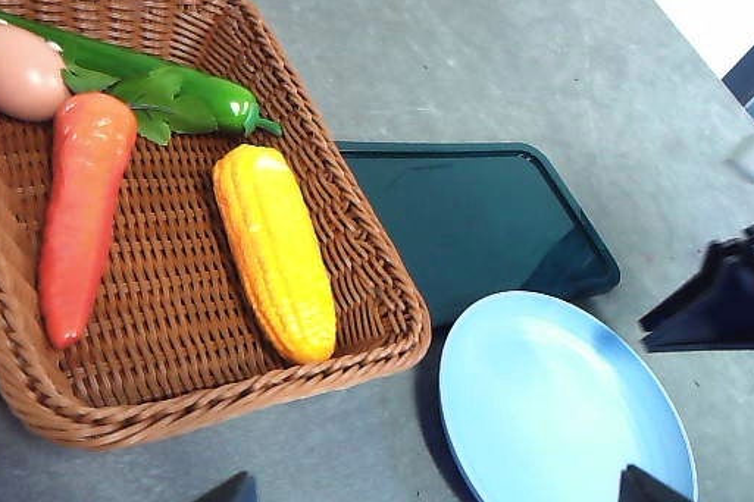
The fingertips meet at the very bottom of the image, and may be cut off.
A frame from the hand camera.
Say whether the arm needs to shift left or right to align with the corn. Answer in JSON.
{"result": "left"}
how far r the fingers from the brown woven wicker basket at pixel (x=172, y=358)
Answer in millimetres. Answer in JSON.
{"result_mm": 248}
Say how far the tool tip is from the red-orange carrot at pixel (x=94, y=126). Answer in millimetres. Answer in JSON.
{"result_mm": 301}
Tool tip moves 400 mm along its heading. Still short of the corn afterwards? Answer in JSON.
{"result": false}
